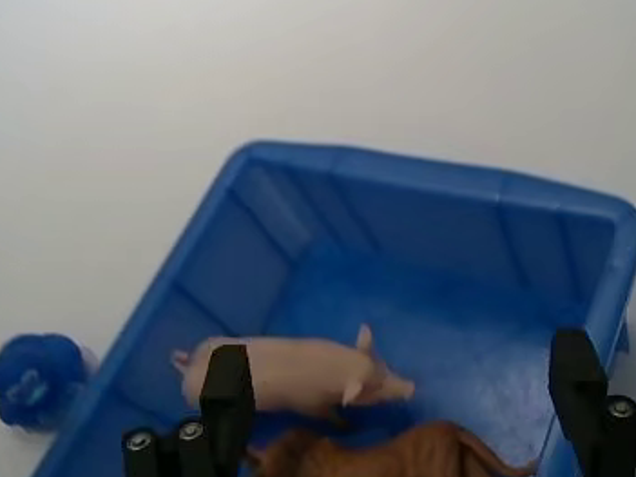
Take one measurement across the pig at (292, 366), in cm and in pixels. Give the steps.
Actual size ≈ 2.8 cm
Edge pixels: (290, 338), (296, 412)
Size in the image = √((296 - 290)² + (412 - 338)²) = 74 px
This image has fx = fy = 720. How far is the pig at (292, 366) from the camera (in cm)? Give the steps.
Depth = focal length · actual size / size in the image = 720 · 2.8 / 74 = 27.2 cm
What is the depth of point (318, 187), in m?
0.31
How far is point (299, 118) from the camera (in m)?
0.43
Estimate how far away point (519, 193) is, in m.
0.26
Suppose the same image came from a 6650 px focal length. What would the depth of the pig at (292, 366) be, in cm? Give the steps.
Depth = focal length · actual size / size in the image = 6650 · 2.8 / 74 = 251.6 cm
